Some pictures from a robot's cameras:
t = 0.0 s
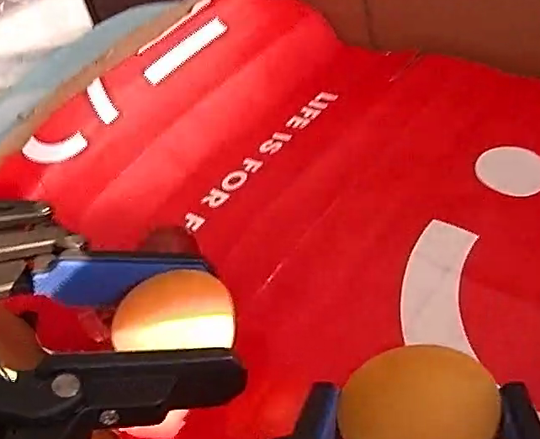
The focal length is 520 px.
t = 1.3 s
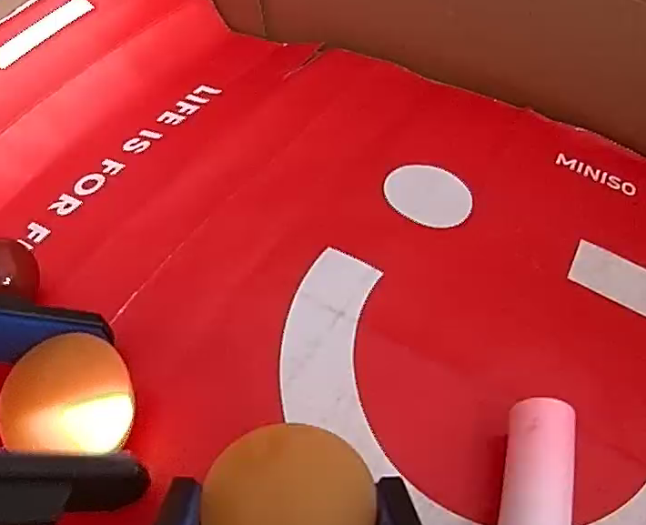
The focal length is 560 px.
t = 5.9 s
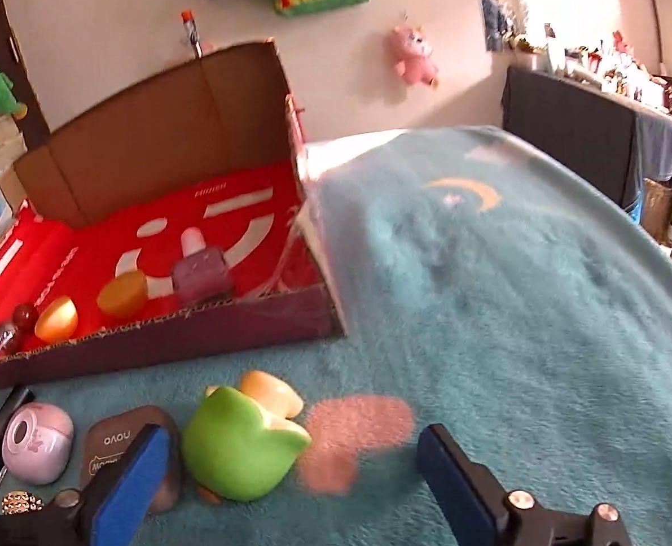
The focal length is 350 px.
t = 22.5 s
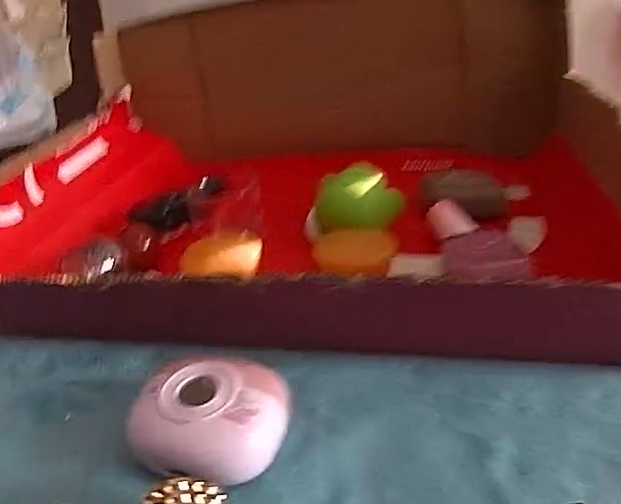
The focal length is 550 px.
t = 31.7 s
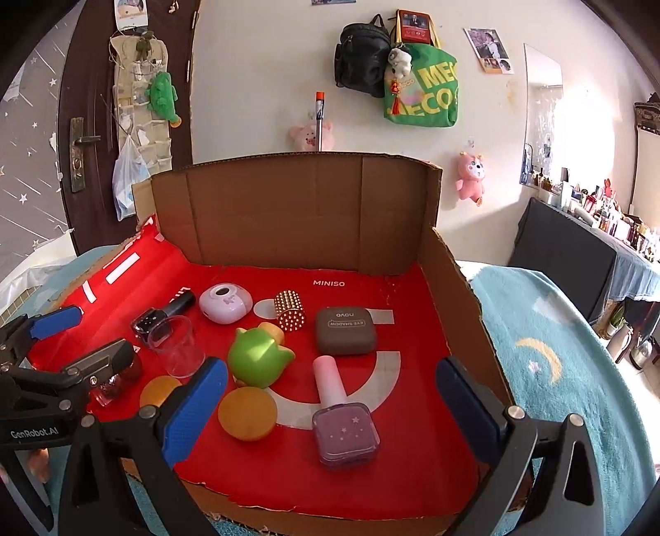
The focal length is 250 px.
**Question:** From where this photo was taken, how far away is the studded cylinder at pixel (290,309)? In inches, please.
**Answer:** 8.4 in

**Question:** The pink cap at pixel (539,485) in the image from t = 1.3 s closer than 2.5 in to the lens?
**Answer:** no

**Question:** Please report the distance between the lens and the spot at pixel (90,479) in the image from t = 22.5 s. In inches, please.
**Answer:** 6.3 in

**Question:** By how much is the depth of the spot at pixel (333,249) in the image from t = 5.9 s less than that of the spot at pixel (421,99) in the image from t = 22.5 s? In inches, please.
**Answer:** 7.1 in

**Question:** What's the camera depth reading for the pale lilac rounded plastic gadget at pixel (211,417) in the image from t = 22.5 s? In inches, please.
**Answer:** 6.0 in

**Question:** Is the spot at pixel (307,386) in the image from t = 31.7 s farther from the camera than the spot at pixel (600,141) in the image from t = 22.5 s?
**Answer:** no

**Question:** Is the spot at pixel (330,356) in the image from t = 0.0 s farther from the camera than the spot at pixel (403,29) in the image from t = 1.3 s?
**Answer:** no

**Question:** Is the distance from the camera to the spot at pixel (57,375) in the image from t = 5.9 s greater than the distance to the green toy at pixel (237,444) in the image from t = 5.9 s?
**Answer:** yes

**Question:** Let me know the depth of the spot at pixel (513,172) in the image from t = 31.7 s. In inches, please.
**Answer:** 37.6 in

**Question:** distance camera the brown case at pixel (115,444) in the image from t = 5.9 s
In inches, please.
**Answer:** 4.2 in

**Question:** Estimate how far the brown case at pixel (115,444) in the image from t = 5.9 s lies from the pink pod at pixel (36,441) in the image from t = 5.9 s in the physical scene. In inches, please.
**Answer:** 2.1 in

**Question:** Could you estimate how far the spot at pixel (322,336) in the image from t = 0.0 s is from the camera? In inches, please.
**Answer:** 6.7 in

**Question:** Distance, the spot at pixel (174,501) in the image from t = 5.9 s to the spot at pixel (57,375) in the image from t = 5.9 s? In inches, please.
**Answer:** 5.0 in

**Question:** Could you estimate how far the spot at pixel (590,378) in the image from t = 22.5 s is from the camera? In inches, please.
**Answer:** 7.0 in

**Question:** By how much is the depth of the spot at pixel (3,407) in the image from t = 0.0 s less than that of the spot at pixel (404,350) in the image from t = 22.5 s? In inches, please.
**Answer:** 4.0 in

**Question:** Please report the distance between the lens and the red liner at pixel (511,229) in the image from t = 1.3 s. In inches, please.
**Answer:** 7.3 in

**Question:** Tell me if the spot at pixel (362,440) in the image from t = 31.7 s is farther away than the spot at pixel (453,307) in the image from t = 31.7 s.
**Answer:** no

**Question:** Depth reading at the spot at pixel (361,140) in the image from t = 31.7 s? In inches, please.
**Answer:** 39.5 in

